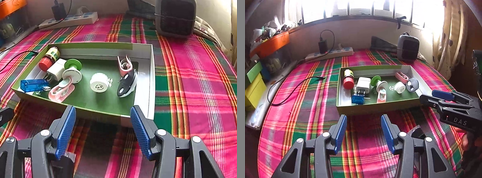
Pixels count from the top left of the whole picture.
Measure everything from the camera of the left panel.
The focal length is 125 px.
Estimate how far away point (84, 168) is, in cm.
12.5
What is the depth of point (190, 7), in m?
0.222
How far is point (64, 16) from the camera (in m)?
0.466
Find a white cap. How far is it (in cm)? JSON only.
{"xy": [99, 82], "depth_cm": 18.7}
